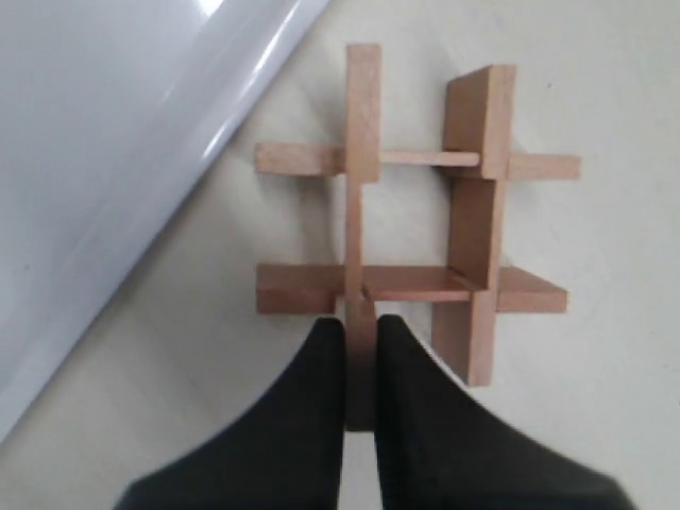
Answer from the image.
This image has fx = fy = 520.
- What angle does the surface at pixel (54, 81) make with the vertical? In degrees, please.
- 89 degrees
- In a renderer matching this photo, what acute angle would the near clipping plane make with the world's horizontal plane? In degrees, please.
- 16 degrees
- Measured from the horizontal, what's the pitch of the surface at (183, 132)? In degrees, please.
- 27 degrees
